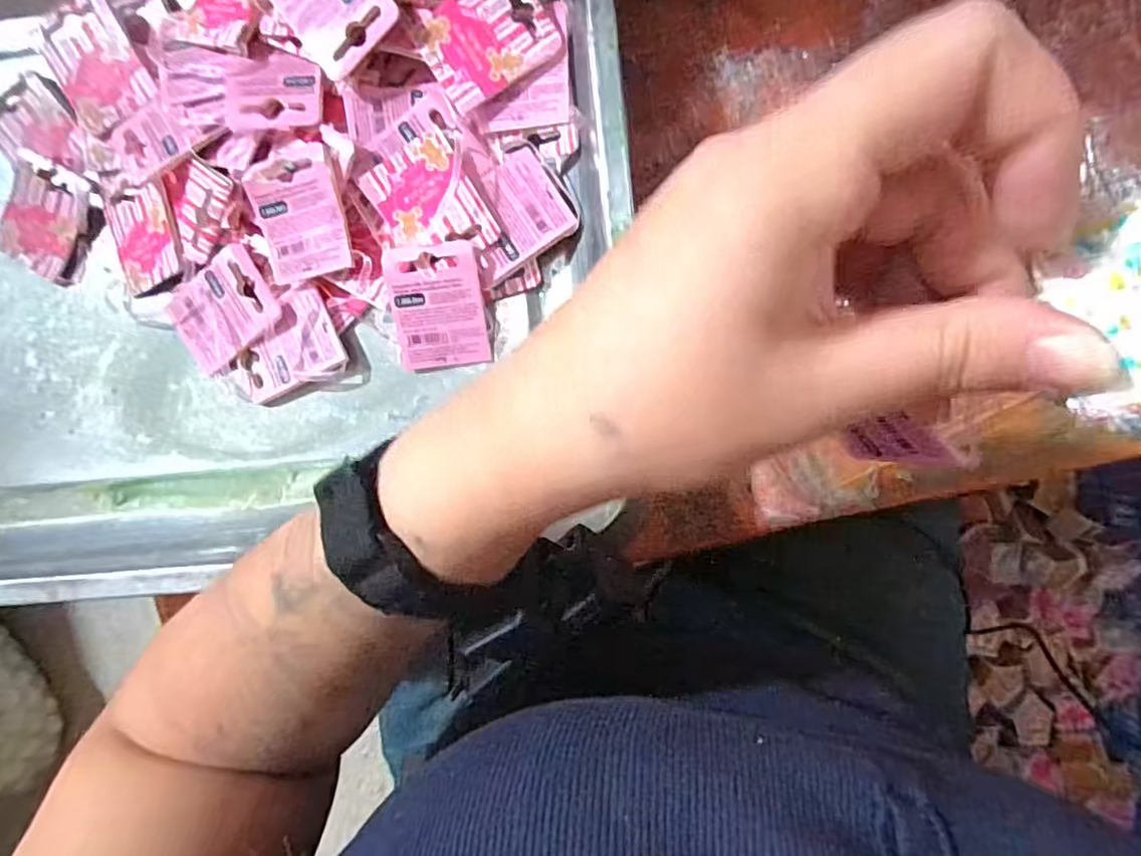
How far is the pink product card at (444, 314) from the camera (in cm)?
29.8
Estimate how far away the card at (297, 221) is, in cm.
29.4
